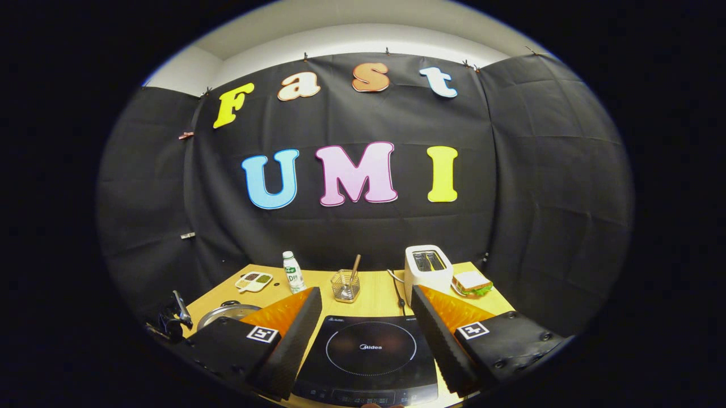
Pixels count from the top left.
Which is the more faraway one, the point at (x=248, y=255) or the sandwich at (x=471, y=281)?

point at (x=248, y=255)

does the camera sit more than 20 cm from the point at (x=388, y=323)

yep

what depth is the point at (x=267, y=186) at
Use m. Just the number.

0.842

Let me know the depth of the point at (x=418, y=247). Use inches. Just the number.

25.5

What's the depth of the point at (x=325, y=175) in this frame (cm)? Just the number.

85.3

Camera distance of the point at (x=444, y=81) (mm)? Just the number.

740

